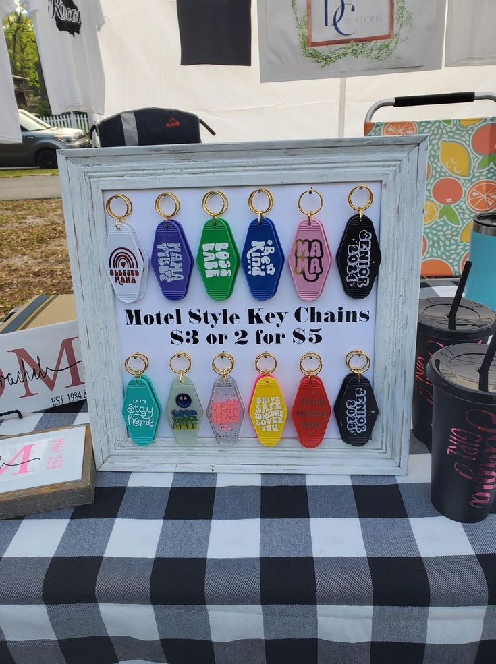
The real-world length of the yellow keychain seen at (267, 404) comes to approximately 11 cm.
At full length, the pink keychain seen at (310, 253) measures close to 12 cm.
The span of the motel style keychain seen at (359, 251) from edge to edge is 5 cm.
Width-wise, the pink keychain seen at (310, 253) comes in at 4 cm.
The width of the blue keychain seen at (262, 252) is 4 cm.
